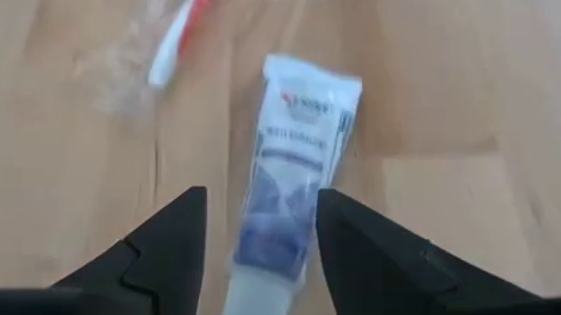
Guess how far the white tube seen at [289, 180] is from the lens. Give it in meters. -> 0.13 meters.
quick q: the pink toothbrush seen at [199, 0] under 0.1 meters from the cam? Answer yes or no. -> No.
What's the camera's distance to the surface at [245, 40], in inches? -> 7 inches.
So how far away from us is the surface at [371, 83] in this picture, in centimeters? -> 17 centimeters.
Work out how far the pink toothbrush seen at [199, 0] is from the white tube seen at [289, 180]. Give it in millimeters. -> 97 millimeters.
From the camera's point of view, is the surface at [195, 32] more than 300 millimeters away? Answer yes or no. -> No.
